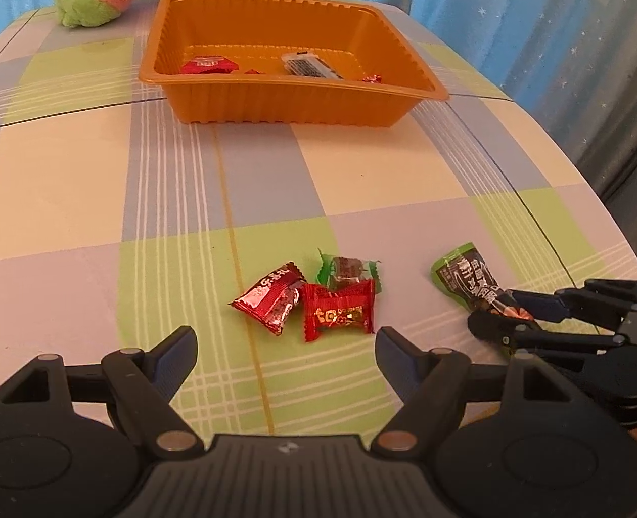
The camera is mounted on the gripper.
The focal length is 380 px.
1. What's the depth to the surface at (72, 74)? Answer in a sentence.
Measured from the camera, the surface at (72, 74) is 32.8 centimeters away.
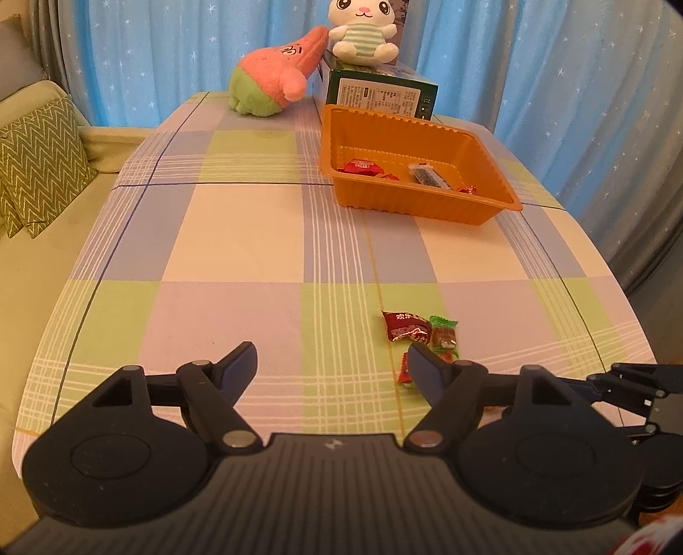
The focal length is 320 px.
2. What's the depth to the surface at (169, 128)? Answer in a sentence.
Measured from the camera, the surface at (169, 128) is 50.6 centimeters away.
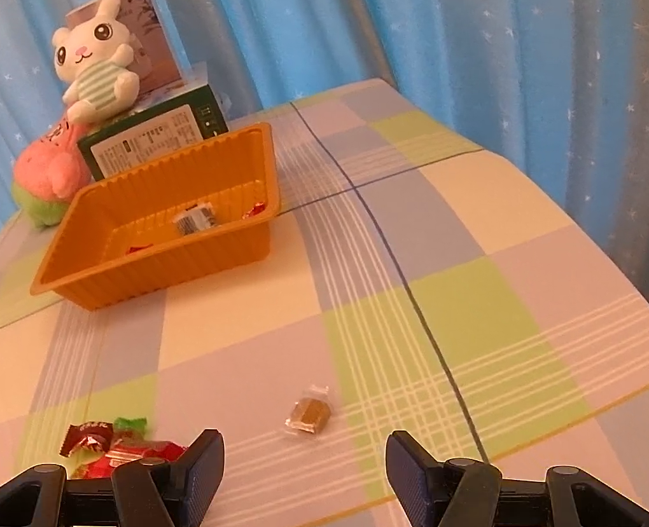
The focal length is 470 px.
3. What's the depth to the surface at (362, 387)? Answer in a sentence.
Measured from the camera, the surface at (362, 387) is 31.5 centimeters away.
